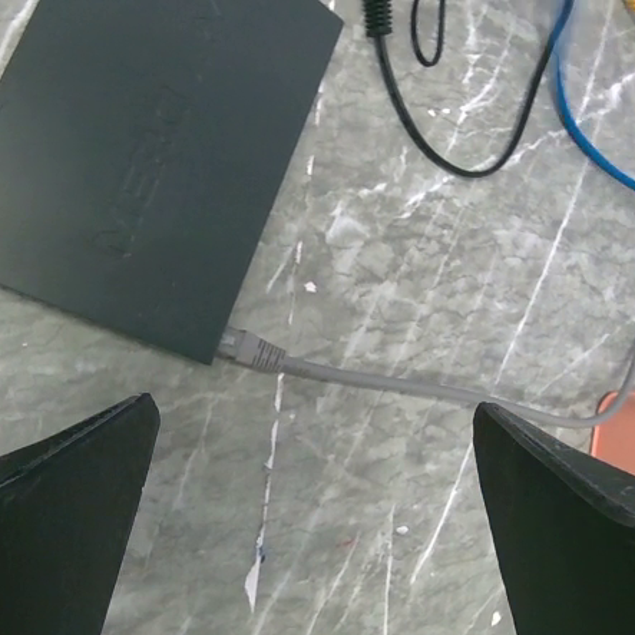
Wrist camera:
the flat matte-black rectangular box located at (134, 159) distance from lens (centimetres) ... 19.6
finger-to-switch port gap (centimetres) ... 8.1
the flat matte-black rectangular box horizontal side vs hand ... left
